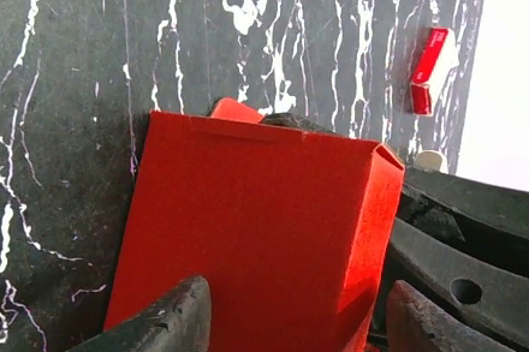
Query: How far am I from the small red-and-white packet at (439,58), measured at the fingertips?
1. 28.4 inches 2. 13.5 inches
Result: 2
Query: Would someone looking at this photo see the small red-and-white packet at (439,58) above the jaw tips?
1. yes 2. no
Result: 1
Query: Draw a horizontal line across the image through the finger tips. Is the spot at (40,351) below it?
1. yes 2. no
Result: 1
